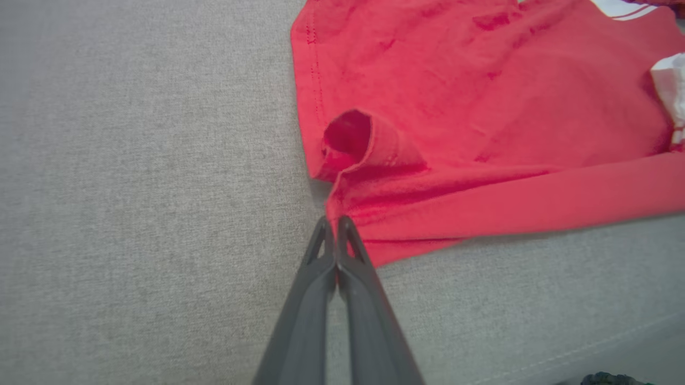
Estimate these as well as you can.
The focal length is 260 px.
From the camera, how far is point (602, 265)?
15.6 cm.
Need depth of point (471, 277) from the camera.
14.4 cm.
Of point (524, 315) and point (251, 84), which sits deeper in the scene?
Point (251, 84).
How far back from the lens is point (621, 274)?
15.6 cm.
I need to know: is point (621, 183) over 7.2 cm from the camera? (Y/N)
Y.
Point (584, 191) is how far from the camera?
16.1 cm.
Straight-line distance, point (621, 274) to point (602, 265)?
1.4 cm.
